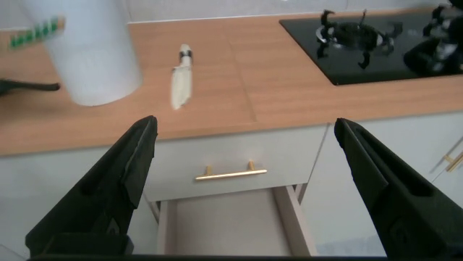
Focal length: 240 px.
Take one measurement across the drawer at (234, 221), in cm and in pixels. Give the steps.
Real size ≈ 29.7 cm
Opposite edges: (159, 221), (304, 221)
Size in pixels = 304 − 159 = 145 px
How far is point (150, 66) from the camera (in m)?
0.496
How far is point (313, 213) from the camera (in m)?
0.599
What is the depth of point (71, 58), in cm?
34.6
